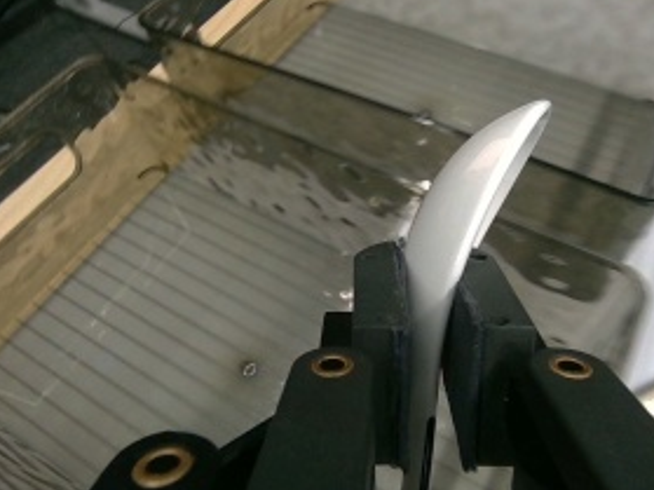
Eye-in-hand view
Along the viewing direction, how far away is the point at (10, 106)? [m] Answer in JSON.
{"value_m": 1.440}
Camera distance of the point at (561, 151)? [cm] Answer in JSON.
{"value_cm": 28.3}
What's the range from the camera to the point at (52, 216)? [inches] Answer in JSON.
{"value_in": 10.6}
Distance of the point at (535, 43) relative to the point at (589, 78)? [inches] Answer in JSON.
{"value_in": 1.6}
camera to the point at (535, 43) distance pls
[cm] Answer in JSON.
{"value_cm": 31.2}
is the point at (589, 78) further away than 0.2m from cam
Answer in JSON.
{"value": true}
